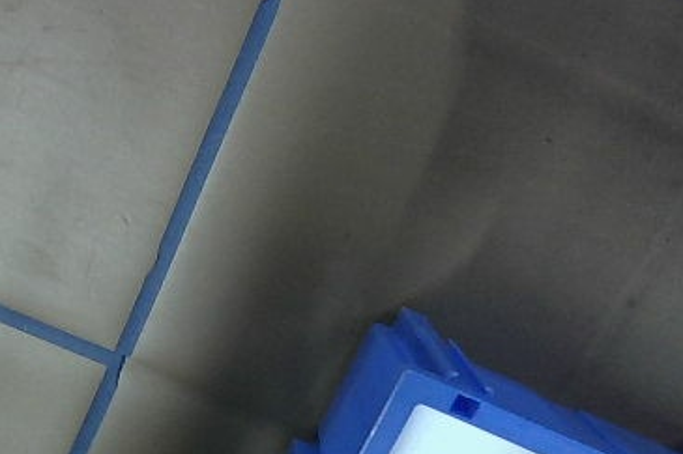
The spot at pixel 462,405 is 13 cm above the work surface.
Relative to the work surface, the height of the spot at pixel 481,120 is 0 cm.
